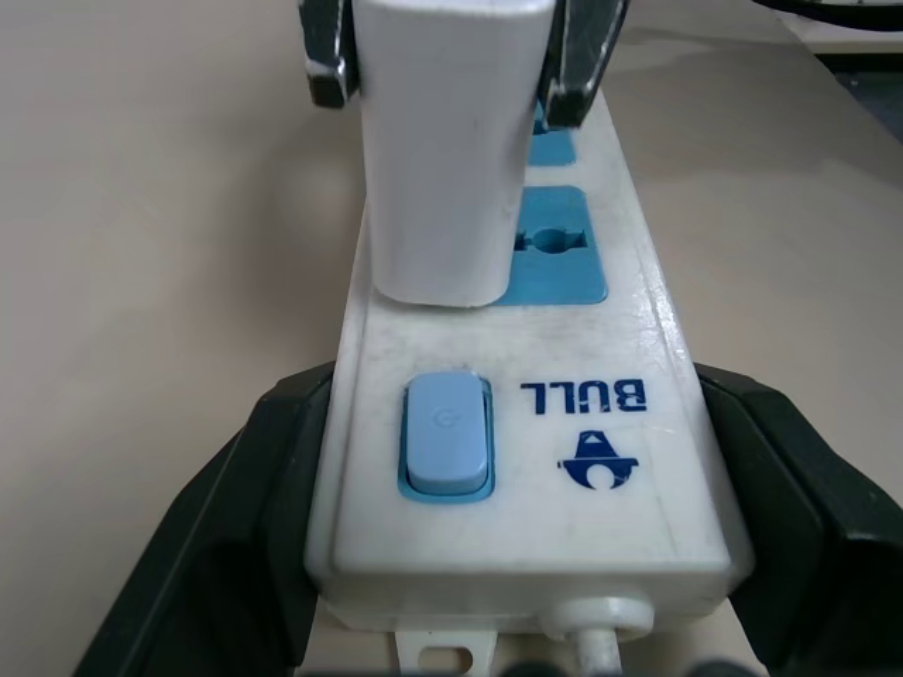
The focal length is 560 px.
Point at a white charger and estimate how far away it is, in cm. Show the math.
Location: (447, 155)
Edges: (364, 153), (526, 153)
Apparent size = 526 − 364 = 162 px
True size ≈ 2.2 cm
Distance = focal length × true size ÷ apparent size = 560 × 2.2 ÷ 162 = 7.6 cm
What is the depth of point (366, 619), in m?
0.08
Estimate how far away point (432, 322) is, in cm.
9.4
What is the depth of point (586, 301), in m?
0.10
